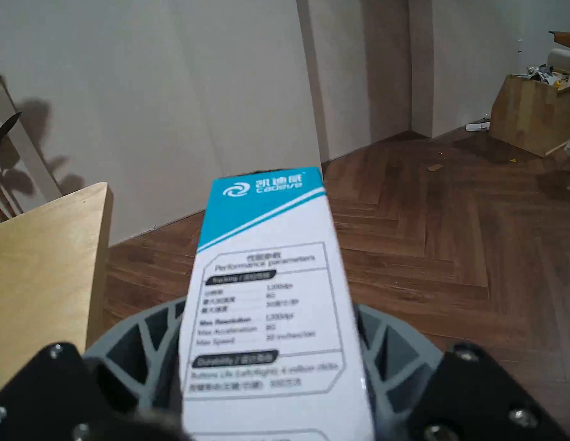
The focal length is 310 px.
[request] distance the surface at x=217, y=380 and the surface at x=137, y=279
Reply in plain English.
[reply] The straight-line distance between the surface at x=217, y=380 and the surface at x=137, y=279 is 1.45 metres.
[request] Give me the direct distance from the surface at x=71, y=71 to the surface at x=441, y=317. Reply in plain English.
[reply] Between the surface at x=71, y=71 and the surface at x=441, y=317, the distance is 1.69 metres.
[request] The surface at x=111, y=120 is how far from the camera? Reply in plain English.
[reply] From where the picture was taken, the surface at x=111, y=120 is about 1.31 metres away.
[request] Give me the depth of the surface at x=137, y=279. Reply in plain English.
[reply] The surface at x=137, y=279 is at a depth of 1.35 metres.
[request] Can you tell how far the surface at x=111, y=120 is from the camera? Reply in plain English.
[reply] The surface at x=111, y=120 sits 1.31 metres from the camera.
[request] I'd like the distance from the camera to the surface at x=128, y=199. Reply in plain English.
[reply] The range from the camera to the surface at x=128, y=199 is 1.52 metres.
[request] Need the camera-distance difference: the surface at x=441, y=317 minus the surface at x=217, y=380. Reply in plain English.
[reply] The offset in depth of the surface at x=441, y=317 relative to the surface at x=217, y=380 is 0.87 metres.
